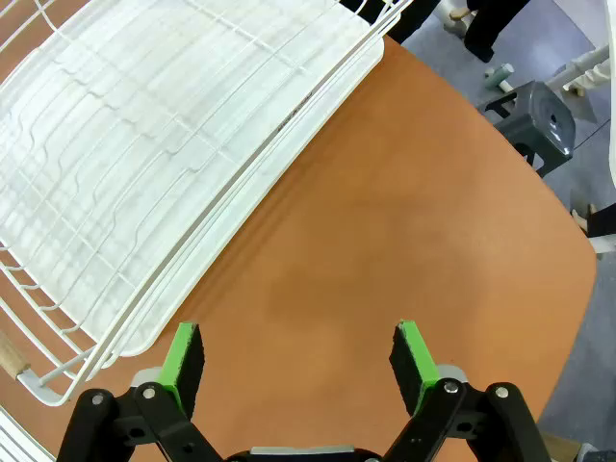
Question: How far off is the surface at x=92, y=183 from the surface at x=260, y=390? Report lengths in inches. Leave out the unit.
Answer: 9.7

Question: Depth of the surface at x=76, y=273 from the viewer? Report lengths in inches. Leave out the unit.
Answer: 10.6

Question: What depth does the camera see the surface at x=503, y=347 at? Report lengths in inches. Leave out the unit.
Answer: 13.7

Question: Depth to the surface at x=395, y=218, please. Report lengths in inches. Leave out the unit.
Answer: 13.2

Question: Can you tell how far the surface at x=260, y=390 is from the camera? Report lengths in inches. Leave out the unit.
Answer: 11.5

